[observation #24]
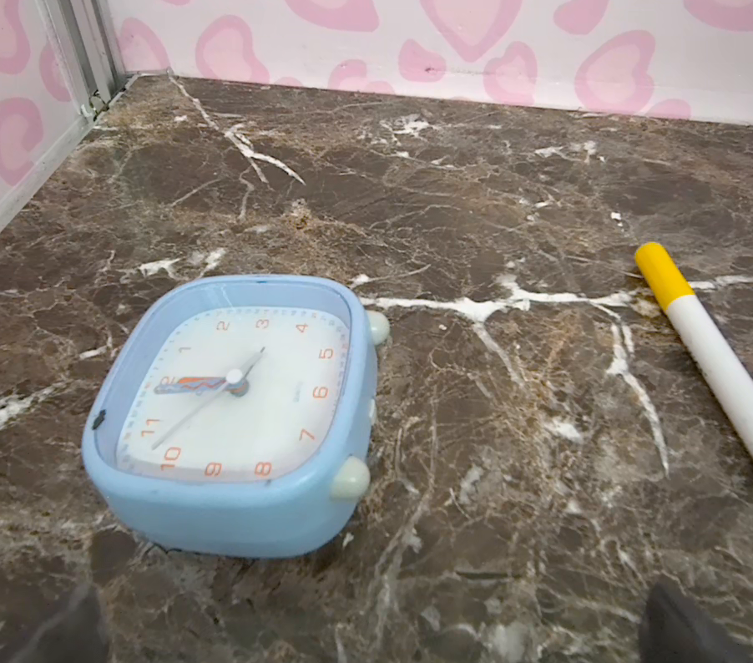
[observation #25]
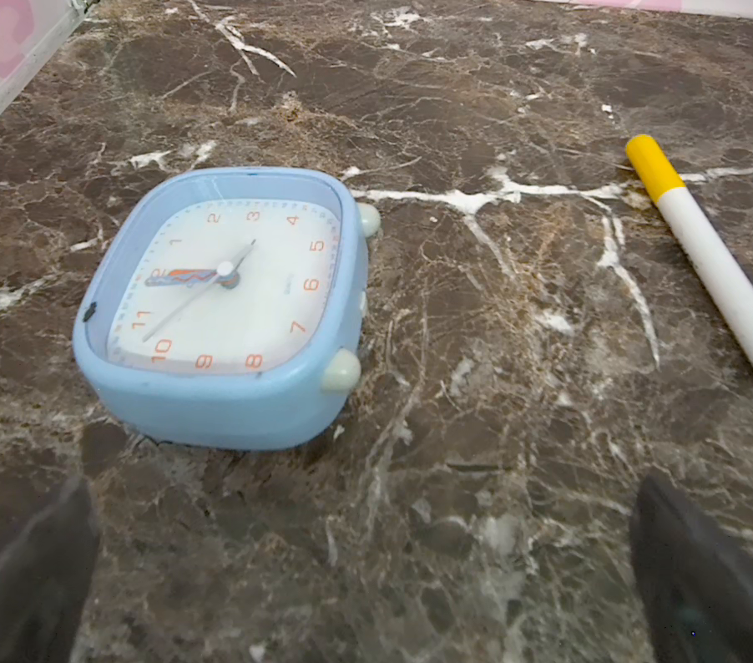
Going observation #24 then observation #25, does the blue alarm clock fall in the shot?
no

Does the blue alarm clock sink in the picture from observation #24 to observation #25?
no

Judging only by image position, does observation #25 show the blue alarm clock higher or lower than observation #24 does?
higher

